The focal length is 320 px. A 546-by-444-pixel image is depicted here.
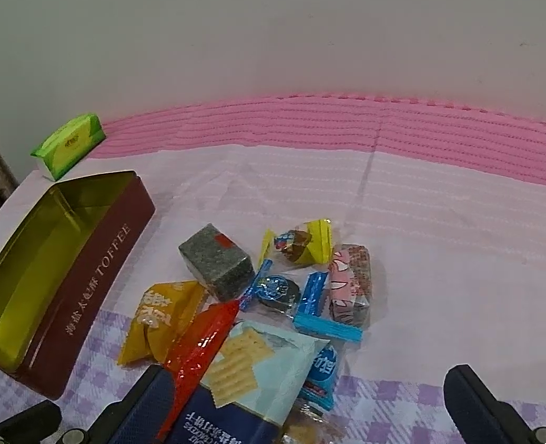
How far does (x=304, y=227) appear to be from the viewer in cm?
25.3

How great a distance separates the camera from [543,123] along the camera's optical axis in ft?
1.055

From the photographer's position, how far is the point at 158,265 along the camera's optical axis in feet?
0.937

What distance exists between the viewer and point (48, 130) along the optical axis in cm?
71.2

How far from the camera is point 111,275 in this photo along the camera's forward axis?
282 millimetres

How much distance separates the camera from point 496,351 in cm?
16.5

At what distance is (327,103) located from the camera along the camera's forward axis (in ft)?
1.412

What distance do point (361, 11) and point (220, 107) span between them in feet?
0.846

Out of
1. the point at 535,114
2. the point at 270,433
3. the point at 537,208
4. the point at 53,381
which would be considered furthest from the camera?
the point at 535,114

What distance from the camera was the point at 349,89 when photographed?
44.0 cm

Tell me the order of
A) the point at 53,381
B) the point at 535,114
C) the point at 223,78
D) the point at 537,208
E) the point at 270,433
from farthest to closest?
the point at 223,78
the point at 535,114
the point at 537,208
the point at 53,381
the point at 270,433

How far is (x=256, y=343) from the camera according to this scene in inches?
6.83

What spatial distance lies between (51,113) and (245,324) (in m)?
0.816

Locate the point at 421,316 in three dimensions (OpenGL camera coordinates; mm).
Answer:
(101, -62, -198)

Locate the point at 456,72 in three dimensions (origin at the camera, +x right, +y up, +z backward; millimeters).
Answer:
(236, 213, -355)

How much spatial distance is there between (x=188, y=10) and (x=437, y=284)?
19.66 inches

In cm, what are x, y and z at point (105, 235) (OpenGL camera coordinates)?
(-15.6, -0.7, -27.5)

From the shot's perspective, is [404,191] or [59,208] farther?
[59,208]

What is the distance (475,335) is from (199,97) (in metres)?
0.535

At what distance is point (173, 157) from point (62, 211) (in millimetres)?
176

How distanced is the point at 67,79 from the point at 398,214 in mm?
725

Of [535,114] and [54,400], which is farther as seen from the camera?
[535,114]

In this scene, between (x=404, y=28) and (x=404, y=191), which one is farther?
(x=404, y=28)
